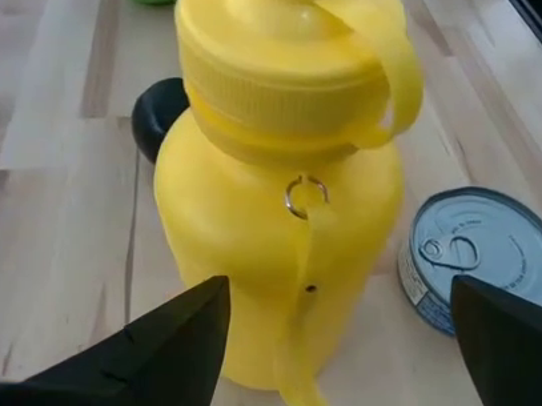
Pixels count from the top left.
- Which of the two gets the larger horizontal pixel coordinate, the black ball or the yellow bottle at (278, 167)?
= the yellow bottle
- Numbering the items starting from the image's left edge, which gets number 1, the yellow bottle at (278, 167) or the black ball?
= the black ball
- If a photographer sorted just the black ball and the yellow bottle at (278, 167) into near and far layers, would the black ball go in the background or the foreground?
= the background
